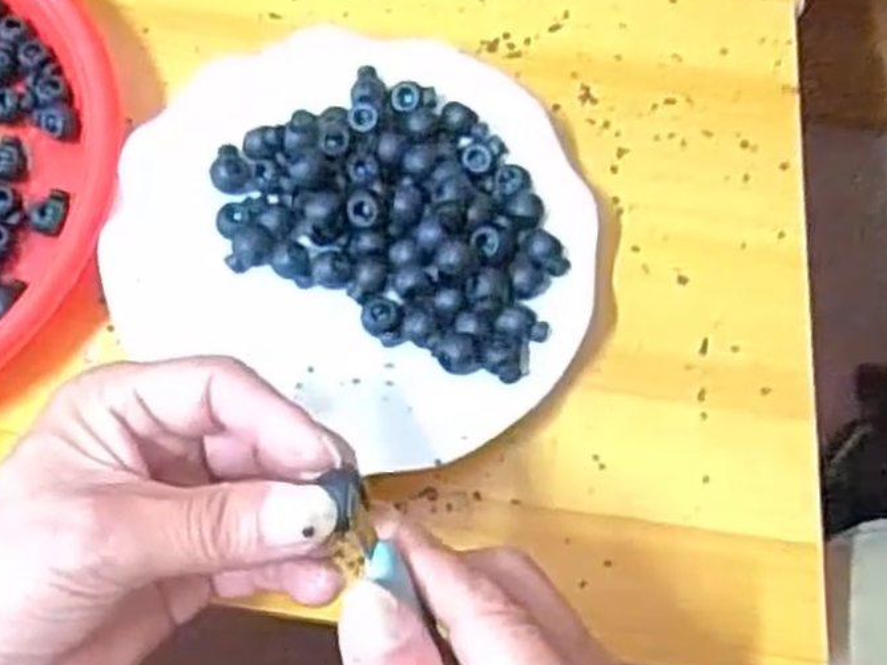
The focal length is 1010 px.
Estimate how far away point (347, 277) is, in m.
0.382
